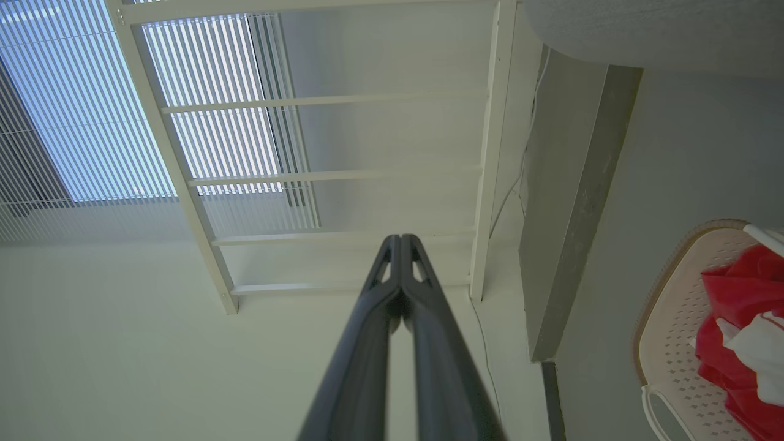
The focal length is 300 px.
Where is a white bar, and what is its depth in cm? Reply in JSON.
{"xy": [325, 100], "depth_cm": 72.8}
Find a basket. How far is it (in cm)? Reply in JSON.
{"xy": [676, 311], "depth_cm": 40.4}
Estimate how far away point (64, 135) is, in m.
1.044
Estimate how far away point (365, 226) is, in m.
1.142
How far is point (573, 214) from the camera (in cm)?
71.0
